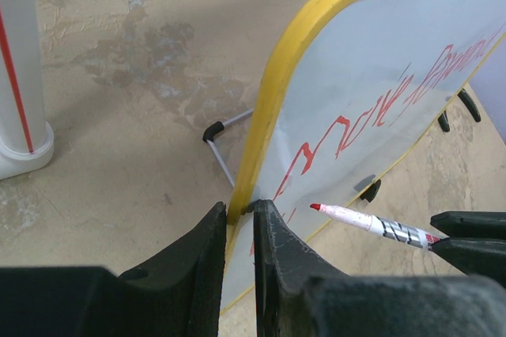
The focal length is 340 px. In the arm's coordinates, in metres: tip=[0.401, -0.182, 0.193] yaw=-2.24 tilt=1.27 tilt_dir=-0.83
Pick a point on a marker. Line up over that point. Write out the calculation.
Marker: at (373, 224)
Spot straight below the gripper: (245, 205)
Offset right in the picture ≈ 0.078 m
Offset up in the picture ≈ -0.001 m
Picture right, in the arm's axes = (cos(yaw), sin(yaw)) = (cos(-2.24), sin(-2.24)) = (-0.620, -0.784)
Picture up, in the arm's axes = (-sin(yaw), cos(yaw)) = (0.784, -0.620)
Move = offset right × picture right + offset up × picture up = 0.078 × (-0.620, -0.784) + (-0.001) × (0.784, -0.620) = (-0.049, -0.061) m
New position = tip + move = (0.401, -0.182) + (-0.049, -0.061) = (0.352, -0.243) m
Length of the move = √((-0.049)² + (-0.061)²) = 0.078 m
Already lined up (within 0.02 m)? 0.078 ≥ 0.02, so no
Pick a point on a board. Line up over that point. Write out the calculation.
Board: at (387, 40)
Spot straight below the gripper: (245, 205)
Offset right in the picture ≈ 0.027 m
Offset up in the picture ≈ 0.053 m
Picture right, in the arm's axes = (cos(yaw), sin(yaw)) = (cos(-2.24), sin(-2.24)) = (-0.620, -0.784)
Picture up, in the arm's axes = (-sin(yaw), cos(yaw)) = (0.784, -0.620)
Move = offset right × picture right + offset up × picture up = 0.027 × (-0.620, -0.784) + 0.053 × (0.784, -0.620) = (0.025, -0.054) m
New position = tip + move = (0.401, -0.182) + (0.025, -0.054) = (0.426, -0.236) m
Length of the move = √(0.025² + (-0.054)²) = 0.060 m
Already lined up (within 0.02 m)? 0.060 ≥ 0.02, so no
